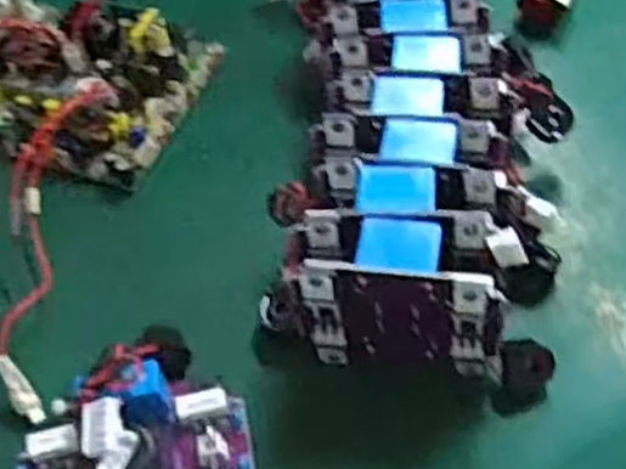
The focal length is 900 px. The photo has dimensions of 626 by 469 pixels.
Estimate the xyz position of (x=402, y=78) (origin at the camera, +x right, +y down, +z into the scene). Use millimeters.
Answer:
(48, -83, 475)

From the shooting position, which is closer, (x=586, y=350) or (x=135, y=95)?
(x=586, y=350)

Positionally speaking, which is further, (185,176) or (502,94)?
(185,176)

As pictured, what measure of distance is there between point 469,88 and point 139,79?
218 mm

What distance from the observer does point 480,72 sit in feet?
1.604

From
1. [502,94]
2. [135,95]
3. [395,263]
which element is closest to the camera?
[395,263]

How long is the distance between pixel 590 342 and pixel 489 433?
0.080m

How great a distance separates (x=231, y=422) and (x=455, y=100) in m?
0.198

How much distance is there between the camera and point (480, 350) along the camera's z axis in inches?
17.03

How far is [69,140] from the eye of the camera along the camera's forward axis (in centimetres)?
56.6

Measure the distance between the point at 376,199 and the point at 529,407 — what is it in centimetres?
13.3

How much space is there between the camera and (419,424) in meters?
0.433

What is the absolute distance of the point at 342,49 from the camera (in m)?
0.498

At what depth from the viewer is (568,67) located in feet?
1.950

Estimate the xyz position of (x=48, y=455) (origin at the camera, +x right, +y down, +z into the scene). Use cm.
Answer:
(-11.6, 9.9, 44.2)

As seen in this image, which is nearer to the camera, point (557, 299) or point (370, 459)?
point (370, 459)

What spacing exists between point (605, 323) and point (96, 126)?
1.041 ft

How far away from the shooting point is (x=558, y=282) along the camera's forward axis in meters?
0.477

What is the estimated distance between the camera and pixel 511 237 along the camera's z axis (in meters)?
0.417

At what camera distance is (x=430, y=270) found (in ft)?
1.322

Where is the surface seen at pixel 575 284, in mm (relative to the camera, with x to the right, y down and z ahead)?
(143, 28, 478)

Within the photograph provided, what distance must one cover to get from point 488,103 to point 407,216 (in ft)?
0.312

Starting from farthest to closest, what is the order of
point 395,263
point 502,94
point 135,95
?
point 135,95
point 502,94
point 395,263
